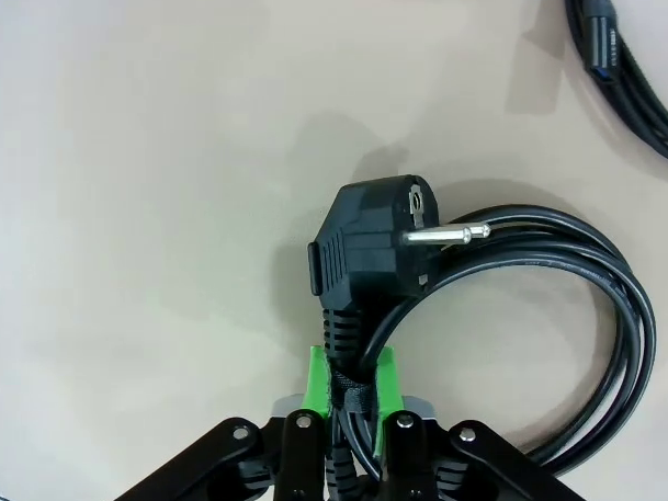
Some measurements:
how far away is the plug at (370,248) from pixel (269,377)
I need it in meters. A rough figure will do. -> distance from pixel (269,377) to the plug at (370,248) is roughly 0.09 meters
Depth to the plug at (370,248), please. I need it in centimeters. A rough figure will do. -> Seen from the camera, the plug at (370,248) lies at a depth of 11 centimeters.
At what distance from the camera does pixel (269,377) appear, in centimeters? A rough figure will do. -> The camera is separated from pixel (269,377) by 17 centimeters.
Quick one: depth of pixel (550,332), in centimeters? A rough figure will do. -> Seen from the camera, pixel (550,332) lies at a depth of 16 centimeters.
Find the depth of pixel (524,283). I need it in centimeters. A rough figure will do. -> In camera coordinates, pixel (524,283) has a depth of 15 centimeters.
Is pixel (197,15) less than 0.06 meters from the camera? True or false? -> false
